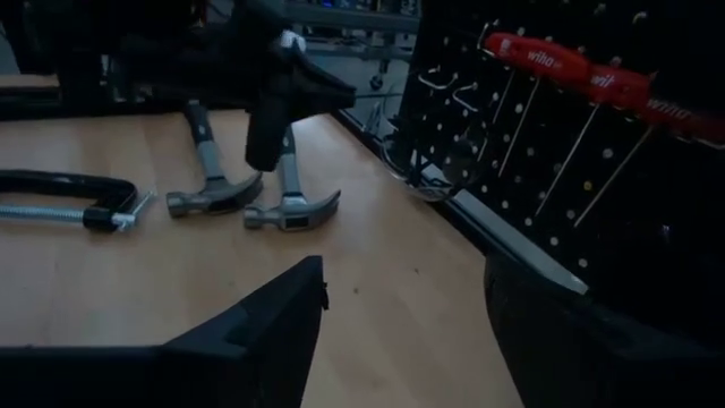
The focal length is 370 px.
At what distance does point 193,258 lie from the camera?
0.336 meters

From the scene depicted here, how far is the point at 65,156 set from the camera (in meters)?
0.432

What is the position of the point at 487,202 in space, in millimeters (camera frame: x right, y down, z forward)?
(142, -4, 420)

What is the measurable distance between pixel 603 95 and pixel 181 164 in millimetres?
450

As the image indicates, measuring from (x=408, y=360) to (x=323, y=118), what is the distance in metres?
0.474

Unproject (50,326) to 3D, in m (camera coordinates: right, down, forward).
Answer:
(-0.227, 0.088, 0.262)

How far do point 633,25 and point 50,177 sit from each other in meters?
0.547

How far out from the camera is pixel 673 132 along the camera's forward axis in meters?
0.256

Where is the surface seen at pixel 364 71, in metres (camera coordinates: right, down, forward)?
(-0.002, -1.295, 3.532)

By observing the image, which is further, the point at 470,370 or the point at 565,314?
the point at 470,370

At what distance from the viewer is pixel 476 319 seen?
0.332 meters

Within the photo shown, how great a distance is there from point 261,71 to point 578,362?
325 millimetres

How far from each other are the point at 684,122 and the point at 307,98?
29.6cm

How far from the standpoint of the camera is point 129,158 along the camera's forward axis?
45.2 centimetres

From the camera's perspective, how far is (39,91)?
1.700 feet

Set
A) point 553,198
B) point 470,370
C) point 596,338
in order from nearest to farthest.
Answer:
1. point 596,338
2. point 470,370
3. point 553,198

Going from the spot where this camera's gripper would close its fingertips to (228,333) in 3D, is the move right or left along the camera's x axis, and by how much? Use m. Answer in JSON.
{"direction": "left", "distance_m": 0.034}

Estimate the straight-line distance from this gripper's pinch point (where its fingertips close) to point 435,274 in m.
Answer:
0.275

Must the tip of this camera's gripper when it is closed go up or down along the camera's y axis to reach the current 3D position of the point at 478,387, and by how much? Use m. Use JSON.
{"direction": "down", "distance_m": 0.120}

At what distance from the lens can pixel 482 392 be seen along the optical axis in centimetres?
27.4

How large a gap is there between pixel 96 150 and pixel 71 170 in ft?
0.168

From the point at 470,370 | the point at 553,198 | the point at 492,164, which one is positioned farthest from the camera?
the point at 492,164

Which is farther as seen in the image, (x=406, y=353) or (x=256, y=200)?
(x=256, y=200)

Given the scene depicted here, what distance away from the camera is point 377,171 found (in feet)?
1.733

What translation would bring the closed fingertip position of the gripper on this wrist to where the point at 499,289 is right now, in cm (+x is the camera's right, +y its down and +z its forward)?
(2.4, 0.3, -1.5)

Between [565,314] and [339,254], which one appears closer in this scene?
[565,314]

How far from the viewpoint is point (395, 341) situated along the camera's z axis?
29.9cm
